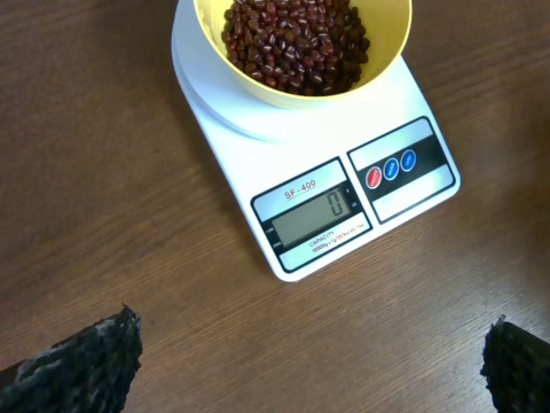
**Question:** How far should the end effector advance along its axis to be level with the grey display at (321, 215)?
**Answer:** That'd be 153 mm.

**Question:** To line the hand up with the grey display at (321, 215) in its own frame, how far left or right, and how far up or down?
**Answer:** Go 2 mm right and 44 mm down.

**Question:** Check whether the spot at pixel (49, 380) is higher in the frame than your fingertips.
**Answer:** No.

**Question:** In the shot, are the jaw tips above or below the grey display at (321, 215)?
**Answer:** The jaw tips appear below the grey display at (321, 215) in the shot.

